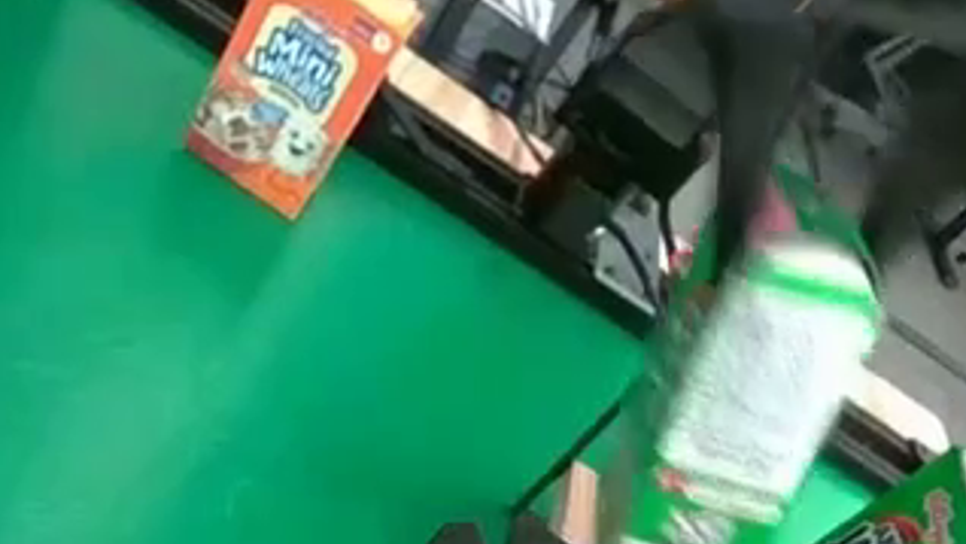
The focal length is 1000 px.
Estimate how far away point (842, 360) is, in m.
0.258
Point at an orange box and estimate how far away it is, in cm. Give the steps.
Pixel: (326, 19)
Edge pixels: (235, 34), (363, 110)
Size in the image = sqrt((363 - 235)**2 + (110 - 34)**2) = 149 px
Physical size ~ 7.2 cm
Distance from the camera = focal length * physical size / size in the image = 1000 * 7.2 / 149 = 48.3 cm
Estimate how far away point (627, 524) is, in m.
0.301
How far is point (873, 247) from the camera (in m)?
0.268
